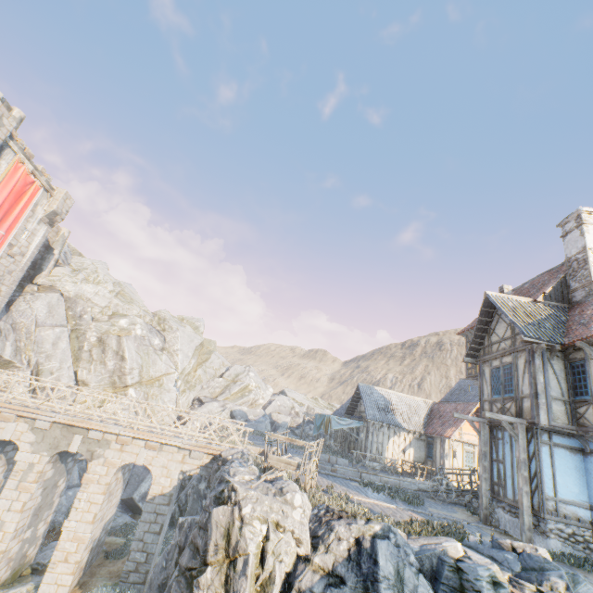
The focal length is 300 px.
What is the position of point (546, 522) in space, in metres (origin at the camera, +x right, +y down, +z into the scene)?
(8.41, 7.60, 9.98)

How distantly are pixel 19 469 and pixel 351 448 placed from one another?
22523 mm

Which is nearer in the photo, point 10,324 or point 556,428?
point 556,428

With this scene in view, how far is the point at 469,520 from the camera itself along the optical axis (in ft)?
40.2

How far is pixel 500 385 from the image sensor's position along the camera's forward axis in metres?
13.4

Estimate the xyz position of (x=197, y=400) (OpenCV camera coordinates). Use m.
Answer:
(-11.23, 11.87, 33.75)

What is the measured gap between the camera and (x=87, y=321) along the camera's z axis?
1206 inches

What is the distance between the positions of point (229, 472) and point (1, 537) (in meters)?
11.5

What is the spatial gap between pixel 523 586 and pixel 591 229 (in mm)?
15609

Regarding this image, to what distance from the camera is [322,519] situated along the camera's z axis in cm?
787

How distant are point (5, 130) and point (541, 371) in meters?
29.5

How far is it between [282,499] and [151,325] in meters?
34.8

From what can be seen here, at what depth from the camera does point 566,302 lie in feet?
48.3

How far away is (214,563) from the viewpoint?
749 cm

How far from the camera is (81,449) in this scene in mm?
14234

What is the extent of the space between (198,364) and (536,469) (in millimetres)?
35032

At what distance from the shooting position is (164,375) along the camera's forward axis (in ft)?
108

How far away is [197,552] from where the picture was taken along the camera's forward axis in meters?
8.45

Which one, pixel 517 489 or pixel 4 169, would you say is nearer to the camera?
pixel 517 489

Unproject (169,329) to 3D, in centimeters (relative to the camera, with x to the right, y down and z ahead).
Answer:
(-1622, 419, 3775)

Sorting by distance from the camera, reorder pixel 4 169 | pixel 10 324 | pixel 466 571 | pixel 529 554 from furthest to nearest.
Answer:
pixel 10 324
pixel 4 169
pixel 529 554
pixel 466 571

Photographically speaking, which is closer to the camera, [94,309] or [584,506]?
[584,506]

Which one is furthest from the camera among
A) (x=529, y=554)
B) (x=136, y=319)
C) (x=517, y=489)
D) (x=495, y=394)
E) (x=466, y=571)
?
(x=136, y=319)
